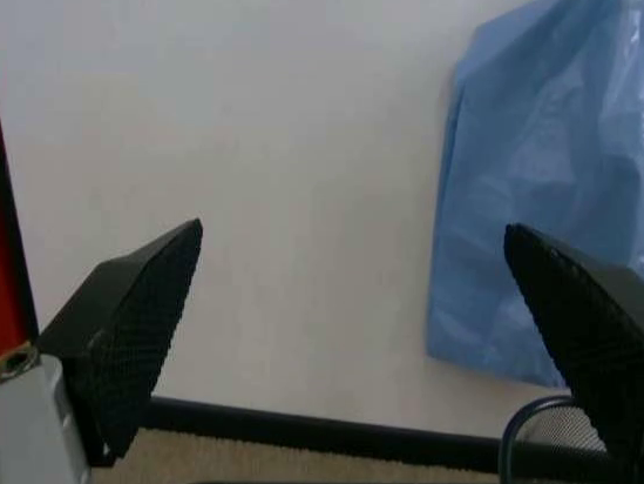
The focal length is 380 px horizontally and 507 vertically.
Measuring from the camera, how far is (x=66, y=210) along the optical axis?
576mm

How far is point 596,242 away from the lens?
470mm

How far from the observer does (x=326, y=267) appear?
56.8 centimetres

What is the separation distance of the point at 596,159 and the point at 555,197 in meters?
0.054

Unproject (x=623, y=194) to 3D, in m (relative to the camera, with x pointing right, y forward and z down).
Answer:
(0.360, 0.449, -0.043)

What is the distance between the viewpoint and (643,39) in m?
0.420

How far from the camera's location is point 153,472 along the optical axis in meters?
0.615

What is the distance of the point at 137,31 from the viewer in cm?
49.6

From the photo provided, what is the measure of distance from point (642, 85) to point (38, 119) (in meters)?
0.779

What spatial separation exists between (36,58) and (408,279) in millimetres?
570

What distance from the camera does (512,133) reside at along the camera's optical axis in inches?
18.90

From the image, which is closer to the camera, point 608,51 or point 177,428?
point 608,51

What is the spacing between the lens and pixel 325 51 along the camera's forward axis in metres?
0.486

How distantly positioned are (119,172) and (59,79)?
0.119 metres

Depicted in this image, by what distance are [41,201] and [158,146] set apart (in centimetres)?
20.7

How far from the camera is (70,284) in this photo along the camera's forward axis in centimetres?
60.9

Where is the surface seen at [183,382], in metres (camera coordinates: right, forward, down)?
(-0.233, 0.646, 0.177)

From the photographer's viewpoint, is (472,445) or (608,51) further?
(472,445)

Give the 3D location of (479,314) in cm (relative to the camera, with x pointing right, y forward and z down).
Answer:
(22.4, 54.0, 7.6)

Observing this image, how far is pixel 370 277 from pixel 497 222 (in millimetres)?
184

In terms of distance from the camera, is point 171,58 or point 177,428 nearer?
point 171,58
